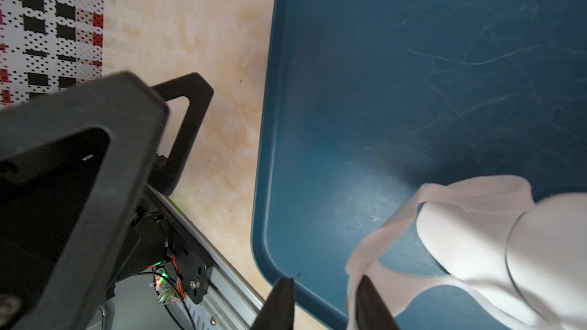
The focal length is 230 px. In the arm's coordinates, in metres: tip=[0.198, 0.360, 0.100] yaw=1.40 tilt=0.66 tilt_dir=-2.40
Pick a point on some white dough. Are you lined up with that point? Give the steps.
White dough: pixel (471, 239)
Going straight down, the gripper lands at: (382, 231)
Offset right in the image ≈ 0.052 m
Offset up in the image ≈ 0.007 m, after correcting for the viewing angle (in raw pixels, the point is below the landing spot)
Image right, in the arm's axes = (cos(yaw), sin(yaw)) = (cos(1.40), sin(1.40)) = (0.170, 0.985)
Image up, in the arm's axes = (-sin(yaw), cos(yaw)) = (-0.985, 0.170)
Move = offset right × image right + offset up × image up = 0.052 × (0.170, 0.985) + 0.007 × (-0.985, 0.170) = (0.002, 0.052) m
Target = tip + move = (0.198, 0.360) + (0.002, 0.052) = (0.200, 0.412) m
Length of the move = √(0.002² + 0.052²) = 0.052 m
Lined up (within 0.02 m)? 0.052 ≥ 0.02, so no
